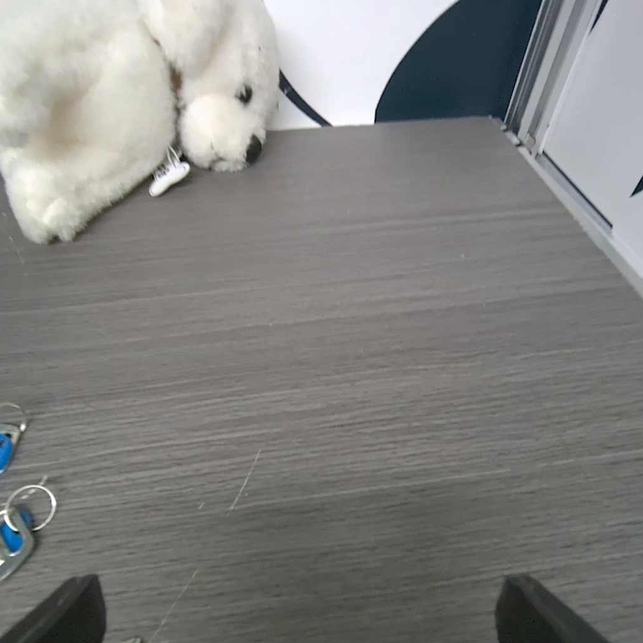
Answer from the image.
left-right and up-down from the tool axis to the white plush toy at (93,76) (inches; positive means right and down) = [-5.4, -4.5]
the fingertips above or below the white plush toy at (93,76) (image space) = below
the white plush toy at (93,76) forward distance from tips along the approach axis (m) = 0.240
